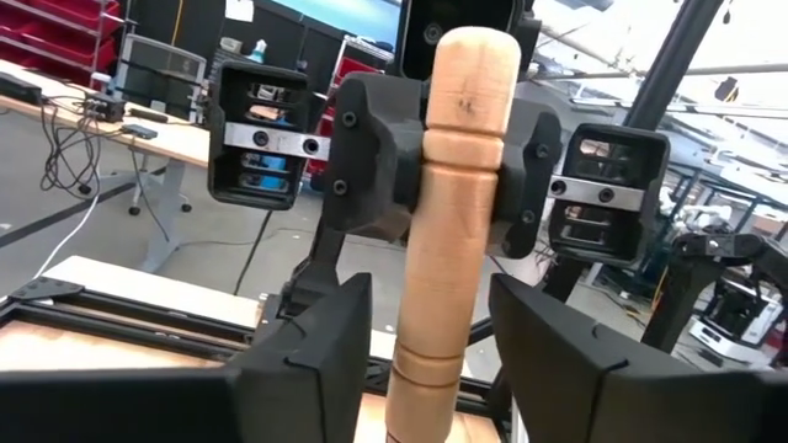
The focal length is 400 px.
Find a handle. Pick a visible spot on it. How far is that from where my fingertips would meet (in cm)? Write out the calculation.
Where the fingertips would meet: at (434, 294), depth ≈ 11.0 cm
Handle: at (450, 185), depth ≈ 8.3 cm
Forward = object depth − fingertip depth = 8.3 − 11.0 = -2.7 cm
Right of the fingertips ≈ 0.1 cm
Down from the fingertips ≈ -2.7 cm
Distance = √(forward² + right² + down²) = √((-2.7)² + 0.1² + (-2.7)²) = 3.8 cm
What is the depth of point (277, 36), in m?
4.557
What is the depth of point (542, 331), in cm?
7.4
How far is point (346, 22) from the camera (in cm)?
465.8
